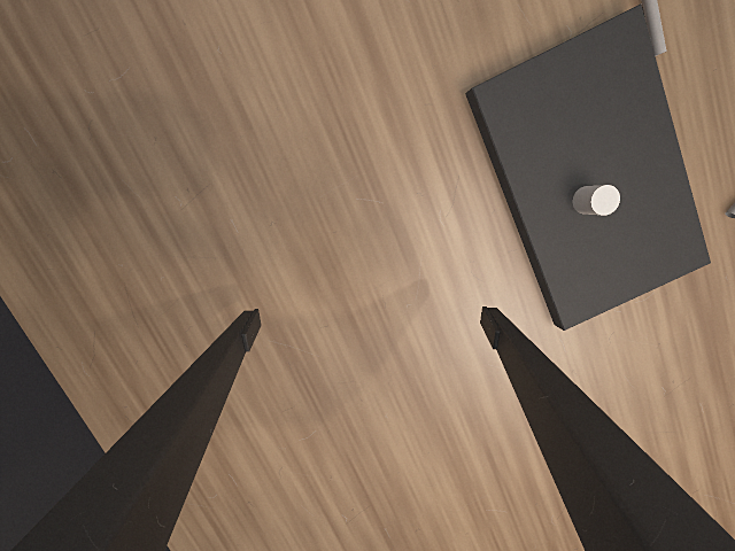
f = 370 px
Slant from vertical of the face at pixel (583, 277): 90 degrees
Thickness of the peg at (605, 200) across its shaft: 0.013 meters
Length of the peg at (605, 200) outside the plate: 0.014 meters
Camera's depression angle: 78 degrees
